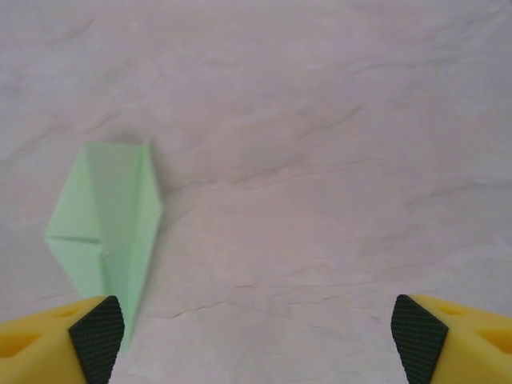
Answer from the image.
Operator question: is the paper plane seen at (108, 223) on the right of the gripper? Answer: No.
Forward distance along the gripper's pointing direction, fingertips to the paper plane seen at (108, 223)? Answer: About 19.9cm.
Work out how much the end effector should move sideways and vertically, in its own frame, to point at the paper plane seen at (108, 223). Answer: Left by 14.7cm, then down by 9.3cm.
